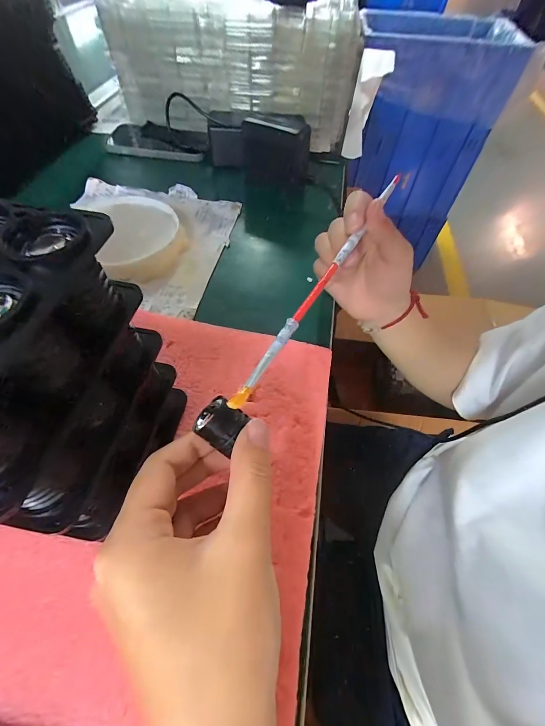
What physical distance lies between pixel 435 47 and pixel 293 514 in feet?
5.02

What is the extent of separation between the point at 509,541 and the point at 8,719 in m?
0.29

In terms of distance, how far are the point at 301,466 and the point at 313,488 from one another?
0.01 metres

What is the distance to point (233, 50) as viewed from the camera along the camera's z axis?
1.285ft

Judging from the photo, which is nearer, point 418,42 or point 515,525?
point 515,525

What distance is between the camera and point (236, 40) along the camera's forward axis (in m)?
0.38

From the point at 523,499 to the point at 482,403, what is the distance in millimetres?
122

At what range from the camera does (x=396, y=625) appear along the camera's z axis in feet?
1.06

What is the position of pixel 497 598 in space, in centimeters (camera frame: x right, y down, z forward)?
(14.7, 15.5, 20.2)

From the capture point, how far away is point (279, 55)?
1.265 ft

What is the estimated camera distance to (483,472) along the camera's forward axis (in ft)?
0.83

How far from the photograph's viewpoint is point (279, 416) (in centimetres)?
22.0

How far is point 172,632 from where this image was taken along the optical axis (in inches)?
4.14

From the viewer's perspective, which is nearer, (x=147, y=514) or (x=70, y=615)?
(x=147, y=514)

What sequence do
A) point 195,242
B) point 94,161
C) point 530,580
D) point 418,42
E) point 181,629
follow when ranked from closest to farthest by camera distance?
point 181,629 → point 530,580 → point 195,242 → point 94,161 → point 418,42

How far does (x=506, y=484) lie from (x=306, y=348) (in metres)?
0.18

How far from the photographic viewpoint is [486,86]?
98.7 cm

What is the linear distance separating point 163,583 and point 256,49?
0.55 metres

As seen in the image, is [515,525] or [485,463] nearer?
[515,525]

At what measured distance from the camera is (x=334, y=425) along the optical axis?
0.55 meters

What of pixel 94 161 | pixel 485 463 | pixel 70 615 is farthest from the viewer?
pixel 94 161

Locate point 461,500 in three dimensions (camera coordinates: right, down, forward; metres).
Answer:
(0.162, 0.118, 0.264)

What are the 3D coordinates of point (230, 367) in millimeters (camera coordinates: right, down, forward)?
(-34, 3, 246)
